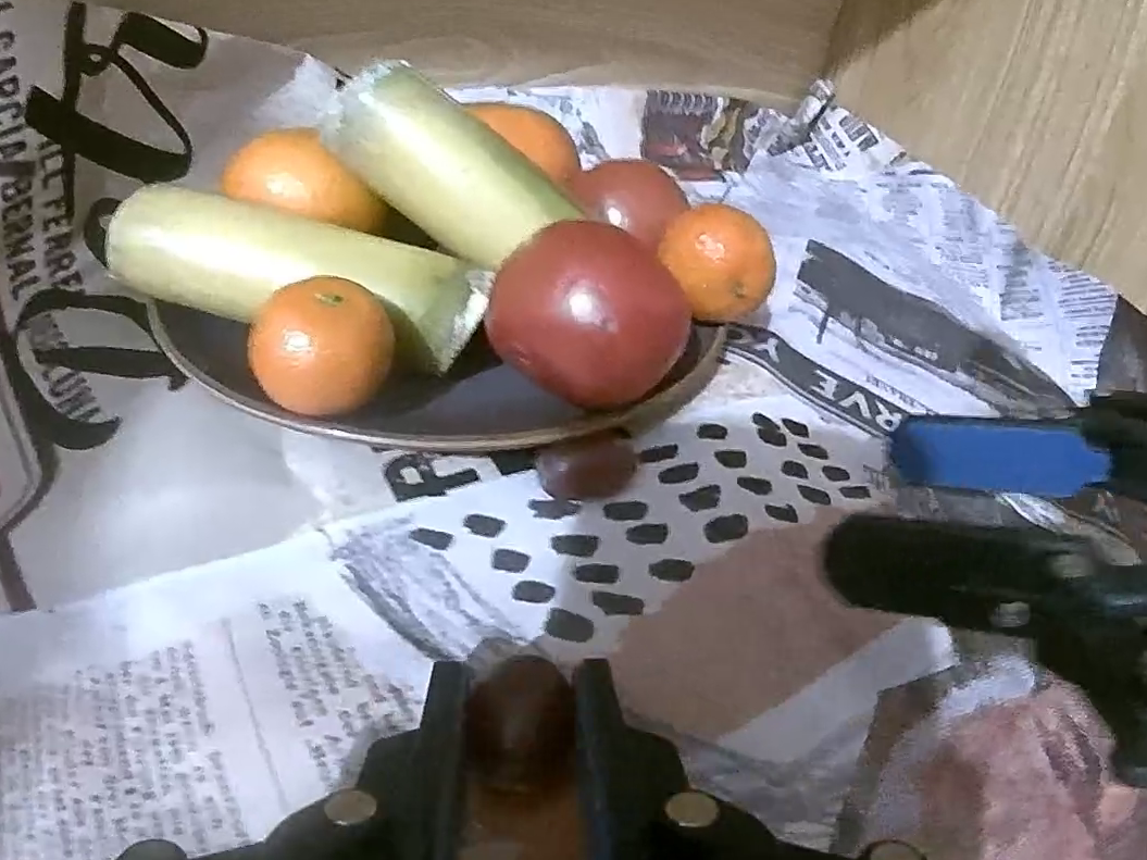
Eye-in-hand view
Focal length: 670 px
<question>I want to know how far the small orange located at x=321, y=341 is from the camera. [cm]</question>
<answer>13.8</answer>
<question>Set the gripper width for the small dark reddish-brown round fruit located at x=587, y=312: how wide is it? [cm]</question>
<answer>4.6</answer>
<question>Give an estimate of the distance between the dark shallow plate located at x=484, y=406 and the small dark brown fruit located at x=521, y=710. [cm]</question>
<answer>9.2</answer>
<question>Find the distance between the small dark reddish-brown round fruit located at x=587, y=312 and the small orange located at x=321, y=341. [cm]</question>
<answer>5.9</answer>
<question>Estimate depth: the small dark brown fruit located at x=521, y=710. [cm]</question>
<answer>11.2</answer>
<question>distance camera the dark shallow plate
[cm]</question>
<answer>17.9</answer>
